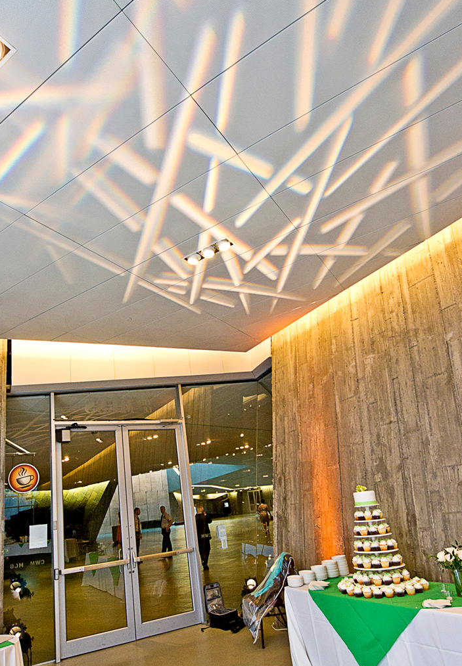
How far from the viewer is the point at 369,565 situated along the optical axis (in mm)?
3540

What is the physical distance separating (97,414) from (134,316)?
83.6 inches

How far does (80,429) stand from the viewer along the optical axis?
5905mm

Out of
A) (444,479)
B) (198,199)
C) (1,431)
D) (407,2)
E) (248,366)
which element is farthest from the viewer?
(248,366)

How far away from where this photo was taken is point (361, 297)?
503 centimetres

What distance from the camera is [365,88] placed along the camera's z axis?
2.57 meters

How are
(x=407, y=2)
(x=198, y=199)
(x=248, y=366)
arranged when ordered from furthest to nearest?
1. (x=248, y=366)
2. (x=198, y=199)
3. (x=407, y=2)

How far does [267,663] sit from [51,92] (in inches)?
193

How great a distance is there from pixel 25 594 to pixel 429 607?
4394 mm

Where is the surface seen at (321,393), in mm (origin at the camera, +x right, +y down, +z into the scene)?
(1018, 708, 5293)

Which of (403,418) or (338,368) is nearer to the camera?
(403,418)

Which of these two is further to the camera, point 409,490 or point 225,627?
point 225,627

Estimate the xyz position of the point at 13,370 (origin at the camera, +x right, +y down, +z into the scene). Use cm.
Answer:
(-277, 49, 573)

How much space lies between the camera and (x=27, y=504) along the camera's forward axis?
5.25 meters

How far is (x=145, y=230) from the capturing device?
3335mm

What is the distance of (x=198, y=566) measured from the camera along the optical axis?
5933mm

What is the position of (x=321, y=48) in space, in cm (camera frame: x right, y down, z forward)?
(40, -125, 231)

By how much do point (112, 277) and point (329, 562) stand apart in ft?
11.0

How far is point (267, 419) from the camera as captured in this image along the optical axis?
640cm

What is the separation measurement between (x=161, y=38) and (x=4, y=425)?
4.40m

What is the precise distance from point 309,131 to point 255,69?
54 centimetres

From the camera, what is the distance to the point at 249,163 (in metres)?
2.94
